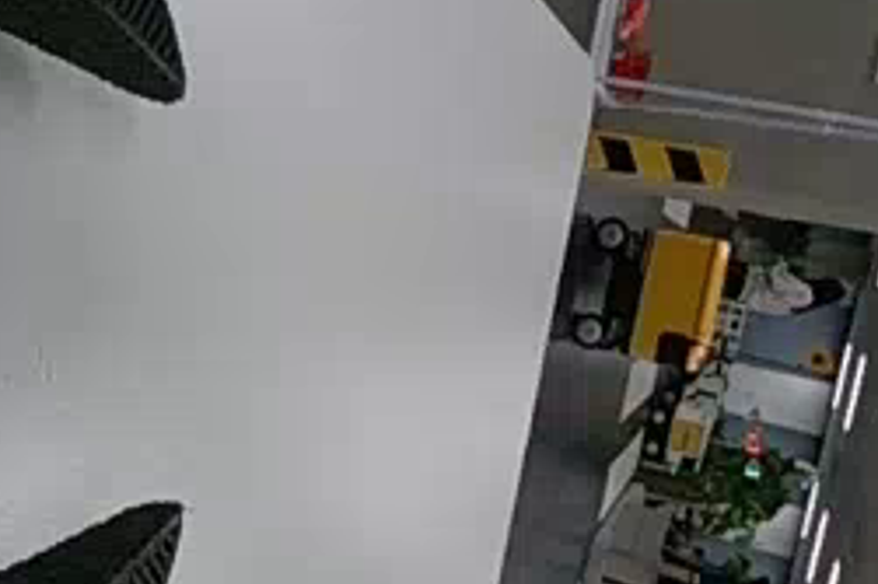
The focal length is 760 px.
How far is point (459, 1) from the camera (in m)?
0.352
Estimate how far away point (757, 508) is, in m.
8.943
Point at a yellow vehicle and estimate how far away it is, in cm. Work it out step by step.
Position in the image: (652, 319)
Endpoints: (637, 360), (661, 232)
Span in the image = √((661 - 637)² + (360 - 232)²) = 130 px
Actual span ≈ 70.3 cm
Depth = focal length × actual span / span in the image = 760 × 70.3 / 130 = 411.0 cm
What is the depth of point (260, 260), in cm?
25.6
